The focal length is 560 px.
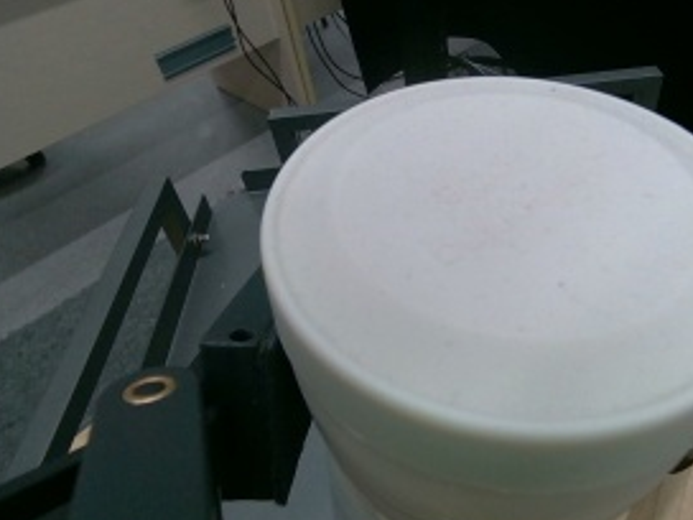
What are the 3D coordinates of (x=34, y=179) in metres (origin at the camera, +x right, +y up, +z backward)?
(-0.947, 0.248, -1.835)

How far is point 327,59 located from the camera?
2014 millimetres

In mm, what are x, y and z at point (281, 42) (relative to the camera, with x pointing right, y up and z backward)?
(-177, 612, -1577)

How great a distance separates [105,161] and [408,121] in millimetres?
1958

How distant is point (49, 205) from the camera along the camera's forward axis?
1727 millimetres

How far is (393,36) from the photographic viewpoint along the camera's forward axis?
1270mm

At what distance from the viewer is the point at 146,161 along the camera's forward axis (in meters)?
1.826

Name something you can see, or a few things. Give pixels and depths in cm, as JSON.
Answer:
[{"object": "white lid", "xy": [521, 248], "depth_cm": 5.6}]

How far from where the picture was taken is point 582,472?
4.7 cm

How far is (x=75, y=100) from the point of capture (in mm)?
1310

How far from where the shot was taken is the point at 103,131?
1.998m

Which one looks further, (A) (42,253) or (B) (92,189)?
(B) (92,189)

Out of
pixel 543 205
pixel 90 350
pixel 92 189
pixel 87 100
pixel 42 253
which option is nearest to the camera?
pixel 543 205

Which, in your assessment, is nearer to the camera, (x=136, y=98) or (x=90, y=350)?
(x=90, y=350)

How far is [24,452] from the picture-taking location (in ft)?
0.670

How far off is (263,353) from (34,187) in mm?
1977

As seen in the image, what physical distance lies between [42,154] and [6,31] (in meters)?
0.837

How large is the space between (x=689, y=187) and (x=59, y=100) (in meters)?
1.436
